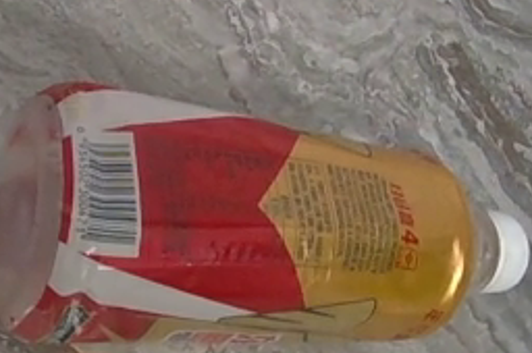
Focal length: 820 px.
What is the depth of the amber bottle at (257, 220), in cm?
23.4
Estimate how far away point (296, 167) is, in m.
0.232
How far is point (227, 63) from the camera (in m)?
0.325
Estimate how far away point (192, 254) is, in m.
0.207
